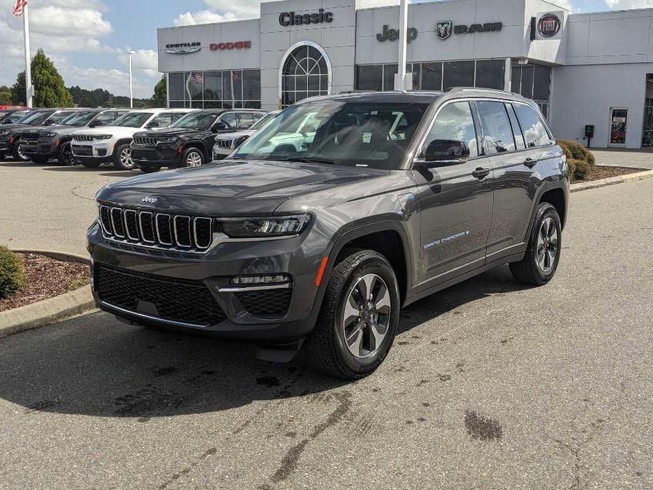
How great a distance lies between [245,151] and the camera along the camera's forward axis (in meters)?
5.77

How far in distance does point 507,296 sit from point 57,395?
13.5 feet

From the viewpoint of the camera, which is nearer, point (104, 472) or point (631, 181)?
point (104, 472)

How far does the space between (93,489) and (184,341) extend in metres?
2.10

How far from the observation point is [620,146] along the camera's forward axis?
133ft

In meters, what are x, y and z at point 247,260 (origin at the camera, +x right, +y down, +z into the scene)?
(-0.43, 0.08, 3.89)

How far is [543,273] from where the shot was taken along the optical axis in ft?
23.0

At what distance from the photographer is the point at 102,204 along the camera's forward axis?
4.58 m

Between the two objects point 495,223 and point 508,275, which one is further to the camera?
point 508,275

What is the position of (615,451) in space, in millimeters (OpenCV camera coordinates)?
(1444, 1033, 3601)

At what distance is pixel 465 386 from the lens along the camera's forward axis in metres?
4.44

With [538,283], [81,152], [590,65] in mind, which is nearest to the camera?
[538,283]

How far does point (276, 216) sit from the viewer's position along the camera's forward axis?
397cm

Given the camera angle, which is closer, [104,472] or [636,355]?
[104,472]

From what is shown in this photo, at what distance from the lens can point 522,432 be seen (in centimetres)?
380

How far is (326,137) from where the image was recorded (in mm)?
5407

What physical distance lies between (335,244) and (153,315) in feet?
3.80

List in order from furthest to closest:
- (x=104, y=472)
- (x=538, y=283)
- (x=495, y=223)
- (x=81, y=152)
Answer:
(x=81, y=152), (x=538, y=283), (x=495, y=223), (x=104, y=472)

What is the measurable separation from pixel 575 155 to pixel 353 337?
15.9 metres

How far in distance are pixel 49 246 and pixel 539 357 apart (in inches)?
226

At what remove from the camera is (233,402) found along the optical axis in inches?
164

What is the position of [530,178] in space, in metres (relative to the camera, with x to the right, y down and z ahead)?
(1.85, -0.60, 6.48)

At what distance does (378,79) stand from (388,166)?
39.0m
